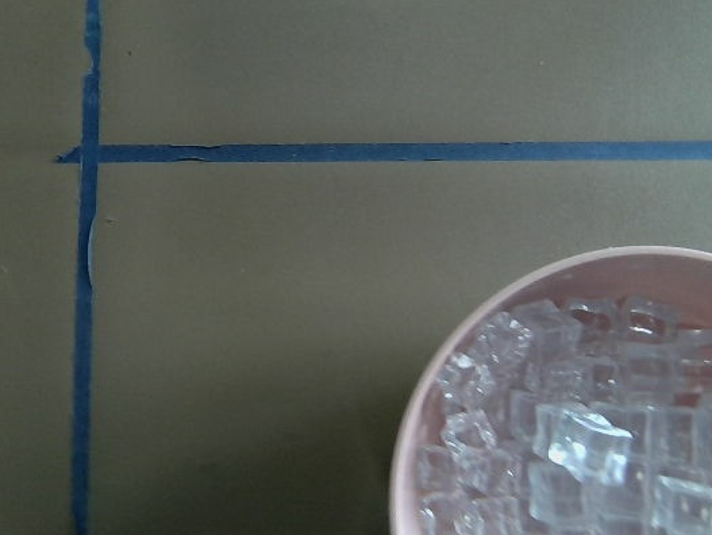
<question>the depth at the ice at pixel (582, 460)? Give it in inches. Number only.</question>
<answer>11.1</answer>
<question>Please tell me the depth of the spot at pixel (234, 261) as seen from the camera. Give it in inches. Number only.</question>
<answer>13.5</answer>
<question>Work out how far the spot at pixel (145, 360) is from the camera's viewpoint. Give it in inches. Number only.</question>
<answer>13.3</answer>
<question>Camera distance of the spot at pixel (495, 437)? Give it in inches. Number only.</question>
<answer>11.4</answer>
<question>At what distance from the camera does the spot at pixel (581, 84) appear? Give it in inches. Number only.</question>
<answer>13.9</answer>
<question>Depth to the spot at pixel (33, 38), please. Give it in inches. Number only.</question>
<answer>13.9</answer>
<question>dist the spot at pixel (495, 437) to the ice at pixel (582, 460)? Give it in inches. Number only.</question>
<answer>1.5</answer>
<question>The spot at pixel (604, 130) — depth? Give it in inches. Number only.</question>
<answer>13.8</answer>
